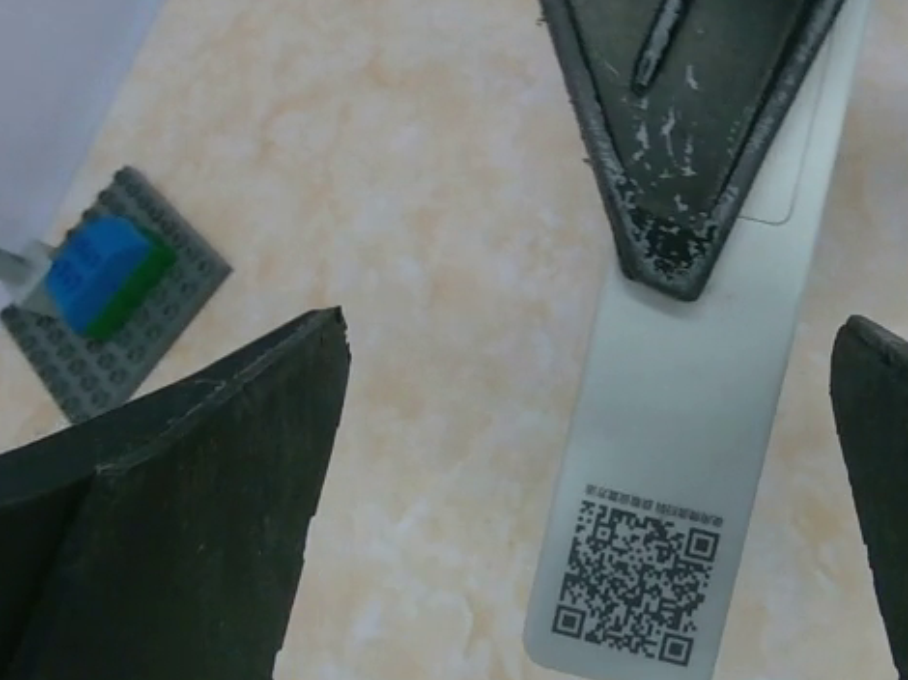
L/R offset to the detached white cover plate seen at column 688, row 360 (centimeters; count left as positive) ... -1.9
